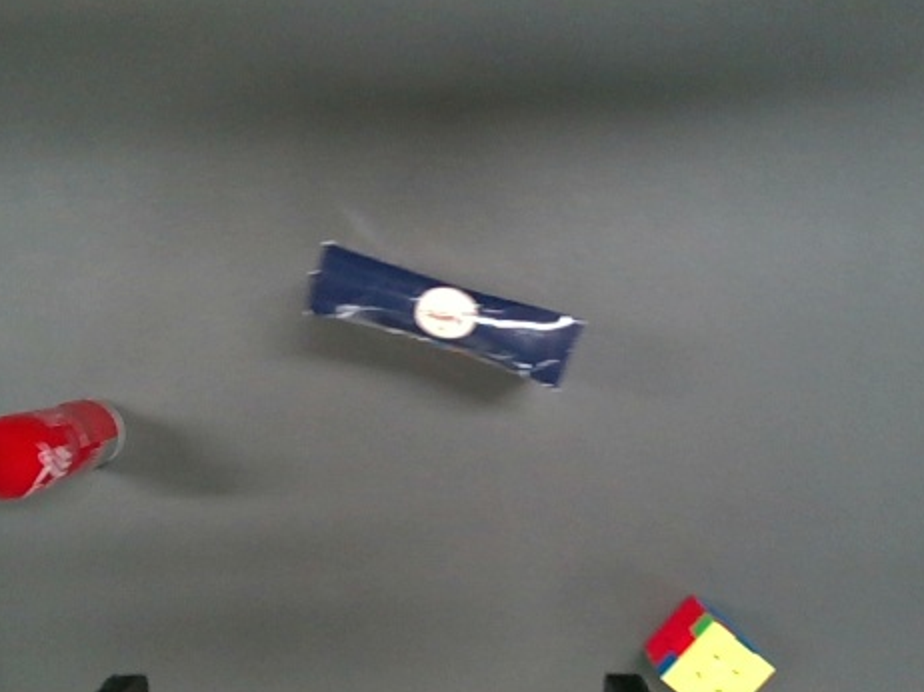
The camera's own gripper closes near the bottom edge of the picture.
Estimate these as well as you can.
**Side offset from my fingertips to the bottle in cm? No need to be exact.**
Left 23 cm.

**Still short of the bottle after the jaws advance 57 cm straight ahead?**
No.

